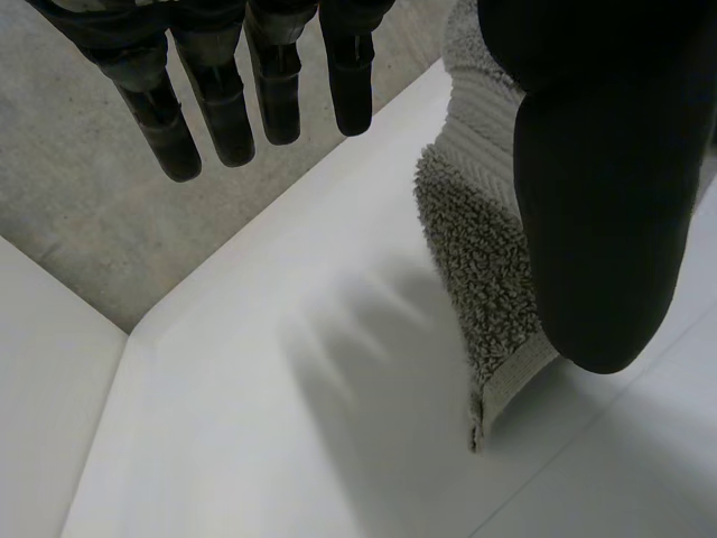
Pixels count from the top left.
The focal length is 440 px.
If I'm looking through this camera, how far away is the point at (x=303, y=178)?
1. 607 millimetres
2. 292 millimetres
1. 607 millimetres
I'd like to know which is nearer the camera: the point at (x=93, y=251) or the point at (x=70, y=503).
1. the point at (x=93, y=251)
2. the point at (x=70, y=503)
2. the point at (x=70, y=503)
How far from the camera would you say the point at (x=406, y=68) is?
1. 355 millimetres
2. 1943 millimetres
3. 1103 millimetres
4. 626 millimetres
4. 626 millimetres
